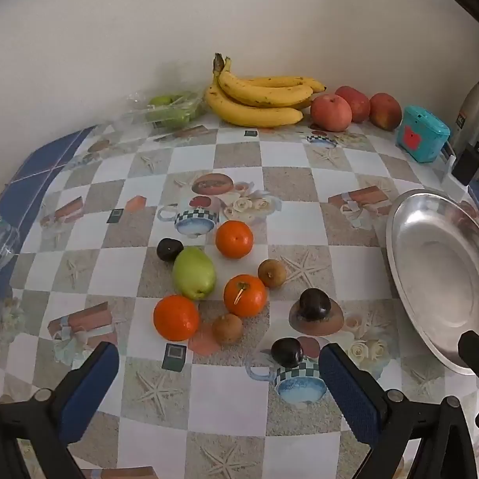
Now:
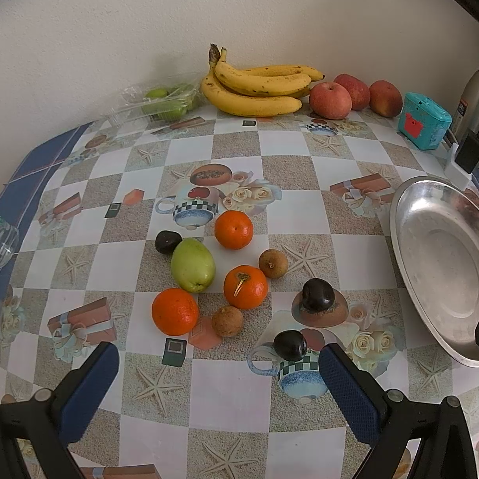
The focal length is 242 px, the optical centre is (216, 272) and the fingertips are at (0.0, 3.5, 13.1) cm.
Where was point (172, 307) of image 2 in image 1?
[173, 314]
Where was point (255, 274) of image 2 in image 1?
[255, 283]
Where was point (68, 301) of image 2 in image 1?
[69, 304]
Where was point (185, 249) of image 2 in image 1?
[187, 257]
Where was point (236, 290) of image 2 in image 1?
[236, 298]
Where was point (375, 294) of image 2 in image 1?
[370, 304]
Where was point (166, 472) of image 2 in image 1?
[164, 475]
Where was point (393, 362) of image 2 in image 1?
[387, 369]
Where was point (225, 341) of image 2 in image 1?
[224, 348]
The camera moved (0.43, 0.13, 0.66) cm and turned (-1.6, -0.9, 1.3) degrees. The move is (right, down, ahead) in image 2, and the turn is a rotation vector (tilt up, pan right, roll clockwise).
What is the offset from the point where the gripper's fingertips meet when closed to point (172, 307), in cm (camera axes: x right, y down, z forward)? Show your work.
Same point in image 1: (173, 314)
Lens distortion: small
Corrected for the turn = (173, 314) rotated by (1.6, 0.9, -1.3) degrees = (178, 308)
Shift in x = 178 - 172 = 6 px, too small to triangulate
Depth ≈ 18.9 cm
Right of the camera = (x - centre x) × depth / focal length = (172 - 216) × 18.9 / 242 = -3.4 cm
Down from the camera = (y - centre y) × depth / focal length = (307 - 272) × 18.9 / 242 = 2.7 cm
Offset = (right, down, depth) - fingertips = (-3.4, 2.7, 18.9) - (0.0, 3.5, 13.1) = (-3.4, -0.8, 5.8) cm
Would the fingertips close on that exact spot? no
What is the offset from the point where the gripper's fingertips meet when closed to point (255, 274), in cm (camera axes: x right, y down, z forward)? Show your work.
Same point in image 1: (255, 283)
Lens distortion: small
Corrected for the turn = (255, 283) rotated by (1.6, 0.9, -1.3) degrees = (259, 275)
Shift in x = 259 - 255 = 4 px, too small to triangulate
Depth ≈ 19.5 cm
Right of the camera = (x - centre x) × depth / focal length = (255 - 216) × 19.5 / 242 = 3.1 cm
Down from the camera = (y - centre y) × depth / focal length = (274 - 272) × 19.5 / 242 = 0.2 cm
Offset = (right, down, depth) - fingertips = (3.1, 0.2, 19.5) - (0.0, 3.5, 13.1) = (3.1, -3.3, 6.4) cm
Would the fingertips close on that exact spot? no
